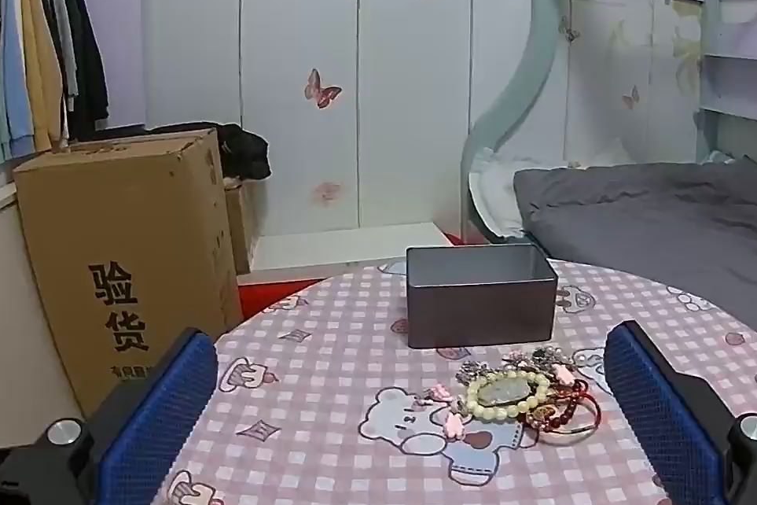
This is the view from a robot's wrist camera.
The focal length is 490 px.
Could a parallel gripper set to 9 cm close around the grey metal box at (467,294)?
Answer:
no
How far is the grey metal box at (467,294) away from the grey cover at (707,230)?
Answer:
about 110.7 cm
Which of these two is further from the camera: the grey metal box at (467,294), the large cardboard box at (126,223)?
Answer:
the large cardboard box
